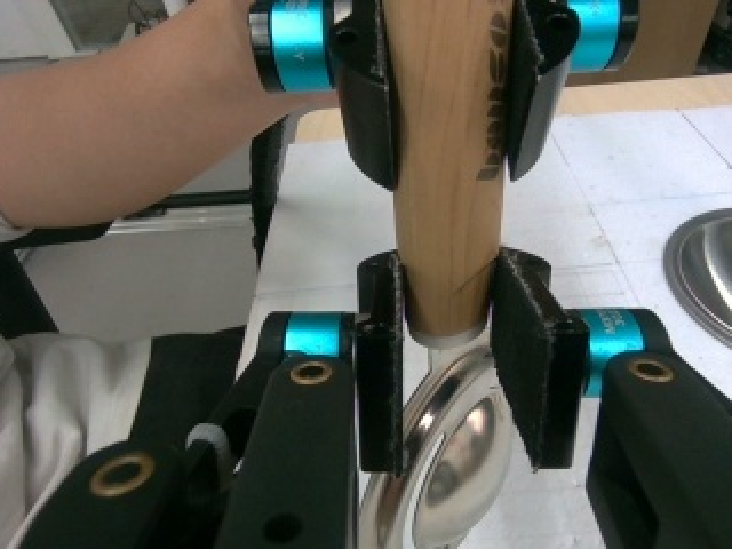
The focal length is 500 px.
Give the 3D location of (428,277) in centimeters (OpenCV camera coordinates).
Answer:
(1.2, 0.1, 9.7)

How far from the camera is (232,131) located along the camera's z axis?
0.287 meters

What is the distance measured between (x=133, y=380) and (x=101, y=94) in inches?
8.85

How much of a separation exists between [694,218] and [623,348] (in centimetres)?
33.7

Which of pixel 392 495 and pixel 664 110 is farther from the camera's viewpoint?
pixel 664 110

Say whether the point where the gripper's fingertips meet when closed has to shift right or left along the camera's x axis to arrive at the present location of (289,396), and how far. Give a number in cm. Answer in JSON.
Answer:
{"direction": "left", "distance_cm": 2.6}

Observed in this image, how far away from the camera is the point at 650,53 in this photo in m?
1.774

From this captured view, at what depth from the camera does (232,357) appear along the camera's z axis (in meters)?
0.408

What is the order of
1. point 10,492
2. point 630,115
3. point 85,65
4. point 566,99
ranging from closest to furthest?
point 85,65, point 10,492, point 630,115, point 566,99

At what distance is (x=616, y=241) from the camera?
13.37 inches

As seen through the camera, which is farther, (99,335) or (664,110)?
(99,335)

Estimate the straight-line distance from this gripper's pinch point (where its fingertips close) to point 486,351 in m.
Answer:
0.020

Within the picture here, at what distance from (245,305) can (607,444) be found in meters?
1.203

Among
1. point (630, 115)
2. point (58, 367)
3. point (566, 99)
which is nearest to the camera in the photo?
point (58, 367)

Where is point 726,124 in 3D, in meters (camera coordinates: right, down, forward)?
(0.327, -0.136, 0.428)

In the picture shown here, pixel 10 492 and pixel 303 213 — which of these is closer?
pixel 10 492

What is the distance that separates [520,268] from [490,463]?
0.071 metres

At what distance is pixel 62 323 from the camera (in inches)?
49.61

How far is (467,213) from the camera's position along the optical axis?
0.090 meters

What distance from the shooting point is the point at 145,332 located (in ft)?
3.946

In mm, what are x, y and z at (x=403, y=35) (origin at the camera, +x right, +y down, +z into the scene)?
(6, -38, 79)

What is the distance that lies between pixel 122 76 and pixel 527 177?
29.6 cm

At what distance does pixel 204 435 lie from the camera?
65 millimetres

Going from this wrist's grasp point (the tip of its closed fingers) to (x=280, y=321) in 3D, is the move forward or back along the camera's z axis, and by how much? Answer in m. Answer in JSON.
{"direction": "back", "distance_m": 0.027}

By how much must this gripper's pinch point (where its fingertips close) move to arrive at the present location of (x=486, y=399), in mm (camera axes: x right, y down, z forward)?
(16, 26, 17)

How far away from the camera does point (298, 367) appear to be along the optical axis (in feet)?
0.226

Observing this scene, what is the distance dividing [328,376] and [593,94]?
554mm
